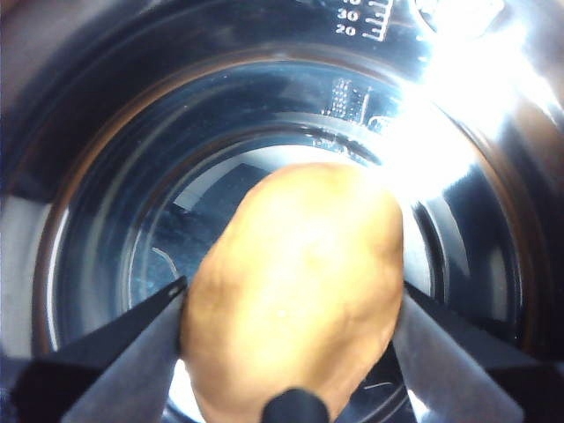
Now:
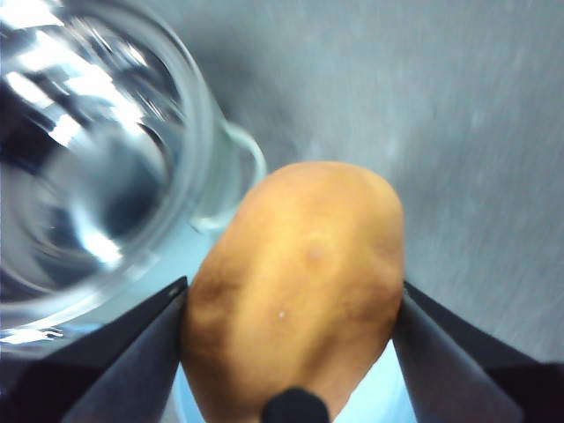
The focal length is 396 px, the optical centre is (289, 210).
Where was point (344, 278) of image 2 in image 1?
moved
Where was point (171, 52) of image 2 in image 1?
out of view
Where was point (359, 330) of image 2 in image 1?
moved
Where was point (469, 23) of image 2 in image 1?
out of view
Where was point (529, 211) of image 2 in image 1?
out of view
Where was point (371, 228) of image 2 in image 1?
moved
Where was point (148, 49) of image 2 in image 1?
out of view
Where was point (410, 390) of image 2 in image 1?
on the gripper
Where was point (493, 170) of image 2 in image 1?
out of view
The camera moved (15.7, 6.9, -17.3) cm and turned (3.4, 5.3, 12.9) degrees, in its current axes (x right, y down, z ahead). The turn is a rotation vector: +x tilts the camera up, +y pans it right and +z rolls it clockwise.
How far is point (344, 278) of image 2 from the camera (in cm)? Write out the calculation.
Match in image 1: it moved, so can't triangulate
Depth by eye ≈ 9.4 cm
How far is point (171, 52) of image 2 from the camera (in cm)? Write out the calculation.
Match in image 1: out of view, so can't triangulate
Depth by eye ≈ 24.4 cm
